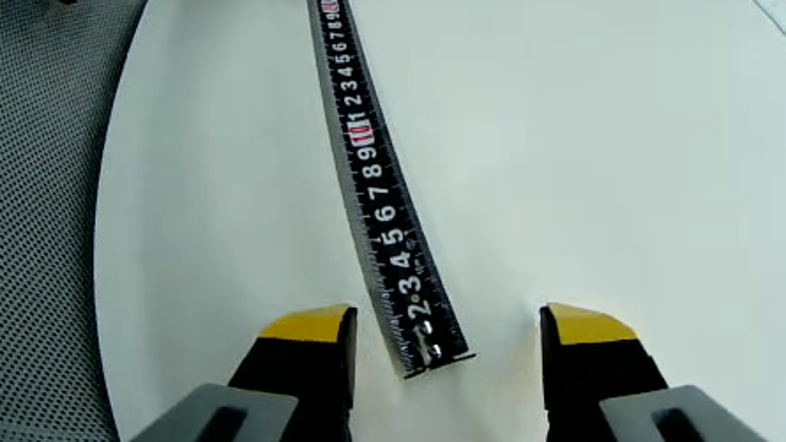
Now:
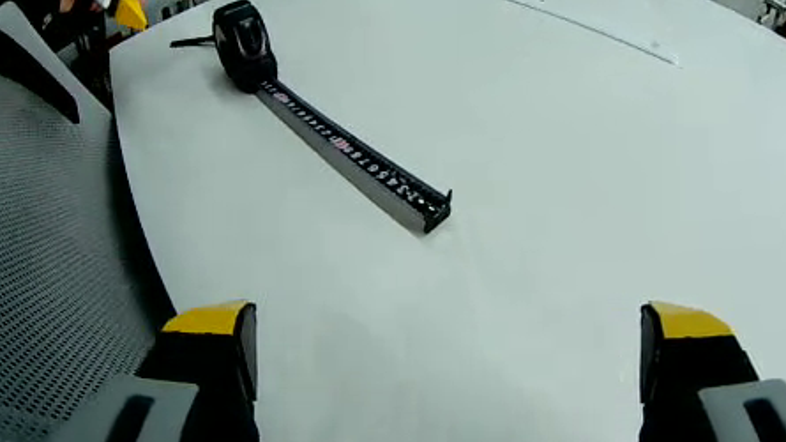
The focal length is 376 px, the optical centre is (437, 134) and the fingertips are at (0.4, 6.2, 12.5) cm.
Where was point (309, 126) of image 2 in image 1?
[331, 55]
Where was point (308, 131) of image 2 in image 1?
[325, 63]
